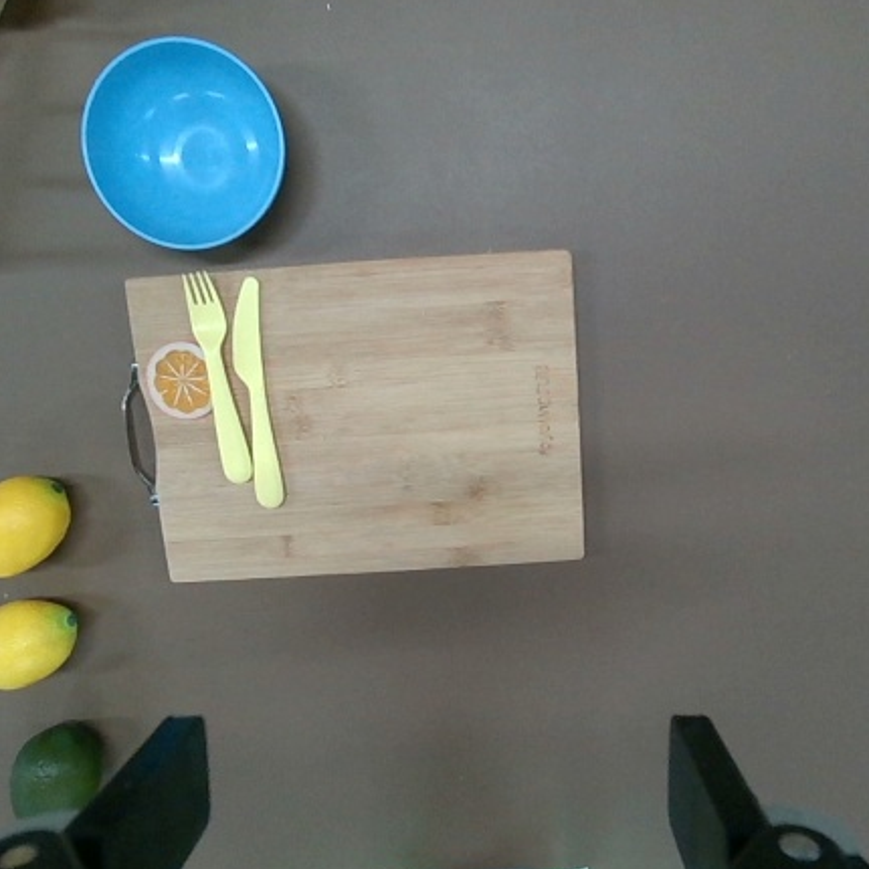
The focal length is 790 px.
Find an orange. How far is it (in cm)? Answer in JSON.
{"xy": [174, 372], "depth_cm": 58.2}
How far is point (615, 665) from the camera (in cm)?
64.5
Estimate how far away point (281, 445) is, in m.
0.60
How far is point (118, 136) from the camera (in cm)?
53.0
